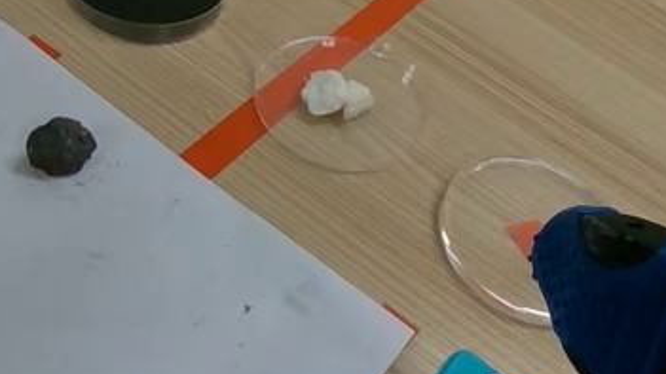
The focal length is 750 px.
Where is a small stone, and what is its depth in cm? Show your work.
Pixel: (61, 145)
Edges: (38, 168), (81, 125)
Span in pixels = √((81 - 38)² + (168 - 125)²) = 61 px
Real span ≈ 2.6 cm
Distance from the camera = focal length · real span / span in pixels = 750 · 2.6 / 61 = 32.0 cm
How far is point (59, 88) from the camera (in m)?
0.35
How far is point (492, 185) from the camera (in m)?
0.36
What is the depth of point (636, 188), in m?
0.38
